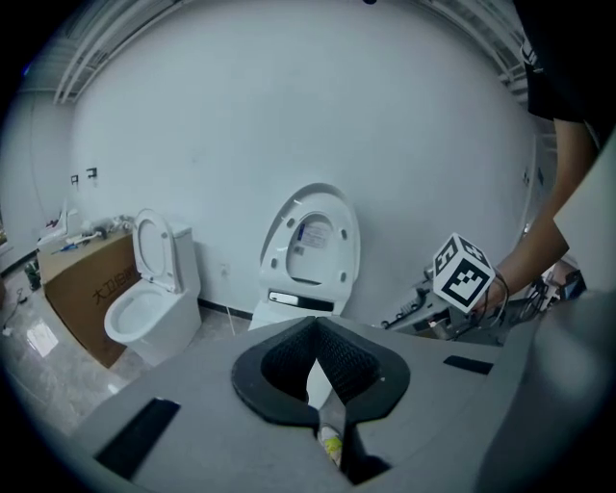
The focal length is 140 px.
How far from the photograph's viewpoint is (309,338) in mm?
94

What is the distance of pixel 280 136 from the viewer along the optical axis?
0.57 metres

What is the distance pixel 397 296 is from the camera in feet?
2.90

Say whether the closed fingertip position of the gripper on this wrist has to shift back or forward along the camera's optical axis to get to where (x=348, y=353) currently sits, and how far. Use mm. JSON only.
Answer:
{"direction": "back", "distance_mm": 40}

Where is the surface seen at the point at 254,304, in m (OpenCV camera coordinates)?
(-0.402, 0.421, 0.937)

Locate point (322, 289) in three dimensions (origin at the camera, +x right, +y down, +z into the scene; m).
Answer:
(0.046, 0.189, 0.598)

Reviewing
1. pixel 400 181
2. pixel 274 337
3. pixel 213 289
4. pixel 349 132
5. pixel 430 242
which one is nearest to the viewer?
pixel 274 337

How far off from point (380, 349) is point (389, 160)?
0.78 meters

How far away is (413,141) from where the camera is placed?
54.4 centimetres

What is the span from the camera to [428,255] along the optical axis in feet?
2.52

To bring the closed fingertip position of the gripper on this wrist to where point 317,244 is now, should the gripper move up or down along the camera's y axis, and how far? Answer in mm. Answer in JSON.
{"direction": "up", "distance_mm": 56}

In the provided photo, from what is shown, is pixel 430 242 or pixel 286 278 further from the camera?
pixel 430 242

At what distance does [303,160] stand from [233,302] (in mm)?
1026

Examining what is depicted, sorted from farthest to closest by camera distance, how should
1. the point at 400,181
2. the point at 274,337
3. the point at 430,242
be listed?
1. the point at 430,242
2. the point at 400,181
3. the point at 274,337

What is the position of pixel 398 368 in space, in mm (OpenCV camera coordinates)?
(38, 54, 46)

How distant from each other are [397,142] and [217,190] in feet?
3.08

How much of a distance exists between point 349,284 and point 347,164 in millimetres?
542

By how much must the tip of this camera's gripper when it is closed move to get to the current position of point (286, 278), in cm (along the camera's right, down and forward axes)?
(-11.5, 8.9, 48.2)

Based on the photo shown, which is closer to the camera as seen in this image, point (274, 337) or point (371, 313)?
point (274, 337)

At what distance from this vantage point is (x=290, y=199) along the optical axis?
0.58m

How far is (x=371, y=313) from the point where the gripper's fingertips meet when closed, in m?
1.03

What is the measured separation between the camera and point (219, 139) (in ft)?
1.86

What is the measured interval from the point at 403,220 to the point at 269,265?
2.323 ft

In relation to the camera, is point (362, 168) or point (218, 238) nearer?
point (362, 168)

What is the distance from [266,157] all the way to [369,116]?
0.52m

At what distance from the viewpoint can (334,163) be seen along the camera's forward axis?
2.007 feet

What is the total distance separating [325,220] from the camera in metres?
0.63
